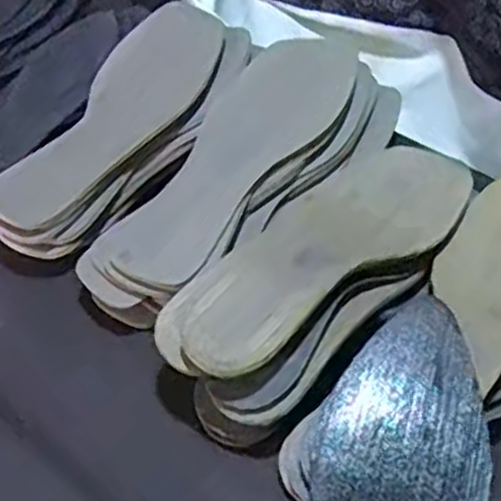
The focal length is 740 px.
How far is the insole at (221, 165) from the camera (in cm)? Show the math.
Edges: (332, 42), (117, 283)
Physical size ≈ 22.6 cm
Size in the image = √((332 - 117)² + (283 - 42)²) = 323 px
Distance from the camera = focal length × physical size / size in the image = 740 × 22.6 / 323 = 51.8 cm
